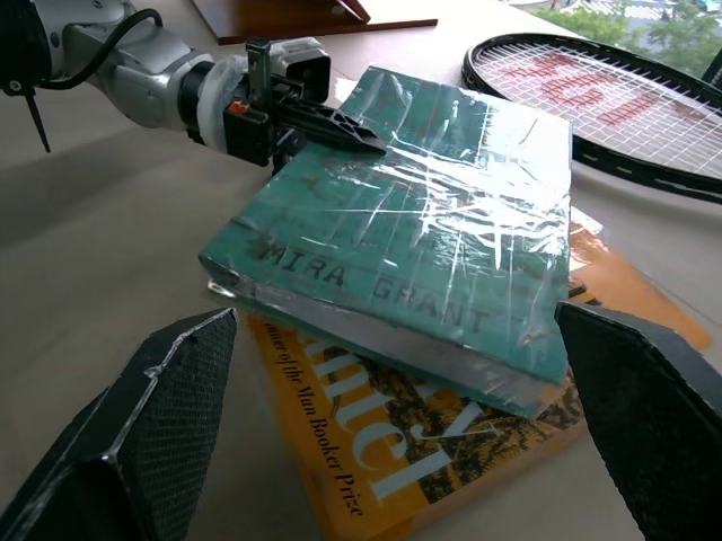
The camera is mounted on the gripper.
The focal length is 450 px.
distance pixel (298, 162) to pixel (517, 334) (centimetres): 15
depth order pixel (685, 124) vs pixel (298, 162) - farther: pixel (685, 124)
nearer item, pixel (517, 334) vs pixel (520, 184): pixel (517, 334)
